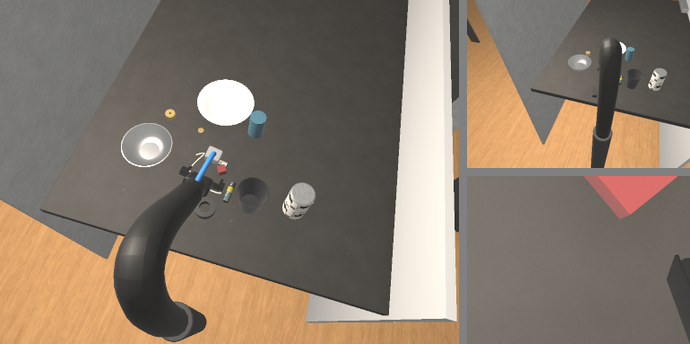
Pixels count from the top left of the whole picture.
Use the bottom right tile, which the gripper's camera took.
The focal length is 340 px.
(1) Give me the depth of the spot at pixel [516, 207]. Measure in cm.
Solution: 11.5 centimetres
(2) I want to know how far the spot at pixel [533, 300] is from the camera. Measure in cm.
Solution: 11.8 centimetres
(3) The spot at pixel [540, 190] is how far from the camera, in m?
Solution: 0.115 metres
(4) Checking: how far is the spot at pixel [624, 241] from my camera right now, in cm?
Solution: 11.6 centimetres
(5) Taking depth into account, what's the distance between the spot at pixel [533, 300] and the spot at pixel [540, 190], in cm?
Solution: 3.8 centimetres
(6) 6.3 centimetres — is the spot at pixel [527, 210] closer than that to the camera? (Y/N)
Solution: N
